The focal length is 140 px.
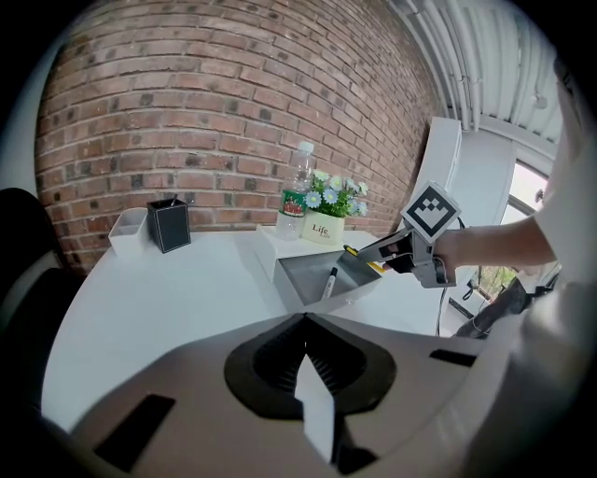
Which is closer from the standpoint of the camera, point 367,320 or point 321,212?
point 367,320

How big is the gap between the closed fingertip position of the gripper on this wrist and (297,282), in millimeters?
206

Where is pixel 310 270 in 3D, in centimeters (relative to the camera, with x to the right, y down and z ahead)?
(2.4, 7.6, 36.0)

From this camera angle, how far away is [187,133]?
0.893 ft

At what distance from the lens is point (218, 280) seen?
26.8cm

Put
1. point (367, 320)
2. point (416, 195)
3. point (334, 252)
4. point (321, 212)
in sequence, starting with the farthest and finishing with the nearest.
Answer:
point (334, 252) → point (321, 212) → point (367, 320) → point (416, 195)

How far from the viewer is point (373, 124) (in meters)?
0.566

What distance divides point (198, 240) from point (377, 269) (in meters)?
0.485

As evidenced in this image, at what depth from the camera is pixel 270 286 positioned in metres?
0.293

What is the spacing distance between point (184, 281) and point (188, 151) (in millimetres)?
355

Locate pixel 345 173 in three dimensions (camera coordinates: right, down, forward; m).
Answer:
(0.220, -0.336, 0.637)

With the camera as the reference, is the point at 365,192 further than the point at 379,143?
No

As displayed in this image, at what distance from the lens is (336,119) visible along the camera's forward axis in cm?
47.0

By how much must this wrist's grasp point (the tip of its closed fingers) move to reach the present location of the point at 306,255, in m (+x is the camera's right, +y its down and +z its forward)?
(0.004, -0.021, 0.205)

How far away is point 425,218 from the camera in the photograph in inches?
6.11

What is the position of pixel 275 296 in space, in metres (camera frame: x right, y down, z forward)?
(-0.052, 0.112, 0.272)

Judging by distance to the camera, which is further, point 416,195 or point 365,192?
point 365,192

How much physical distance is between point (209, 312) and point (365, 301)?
1.097ft

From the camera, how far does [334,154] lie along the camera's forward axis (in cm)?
55.4

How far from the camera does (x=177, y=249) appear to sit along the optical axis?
30.8cm

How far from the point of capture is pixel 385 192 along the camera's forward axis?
2.974 ft

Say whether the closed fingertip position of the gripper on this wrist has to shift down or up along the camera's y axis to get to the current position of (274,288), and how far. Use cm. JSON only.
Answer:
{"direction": "down", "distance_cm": 4.9}

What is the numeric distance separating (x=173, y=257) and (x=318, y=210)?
39.2 centimetres

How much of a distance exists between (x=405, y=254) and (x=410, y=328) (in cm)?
20.3

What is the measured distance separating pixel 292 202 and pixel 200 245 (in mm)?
295

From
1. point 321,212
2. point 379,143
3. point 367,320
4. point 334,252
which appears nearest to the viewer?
point 367,320

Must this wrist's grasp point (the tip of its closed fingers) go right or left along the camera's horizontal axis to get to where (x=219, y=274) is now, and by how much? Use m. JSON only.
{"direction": "left", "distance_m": 0.189}
